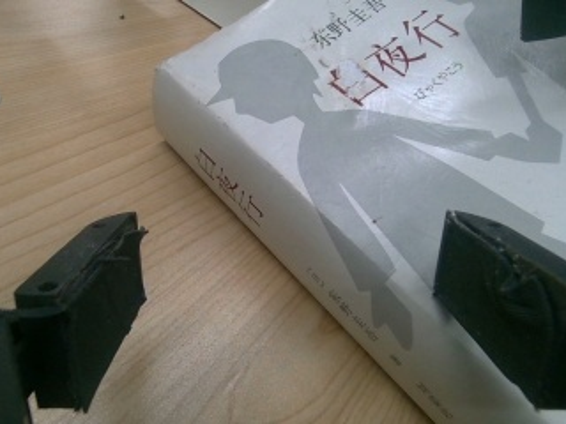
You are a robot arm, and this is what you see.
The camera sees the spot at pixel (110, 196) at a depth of 15.1 centimeters.
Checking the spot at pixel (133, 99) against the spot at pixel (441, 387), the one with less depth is the spot at pixel (441, 387).
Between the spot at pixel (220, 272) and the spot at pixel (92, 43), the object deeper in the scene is the spot at pixel (92, 43).
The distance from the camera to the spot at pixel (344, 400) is 12.6 centimeters.
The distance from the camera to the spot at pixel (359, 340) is 12.9 centimeters.
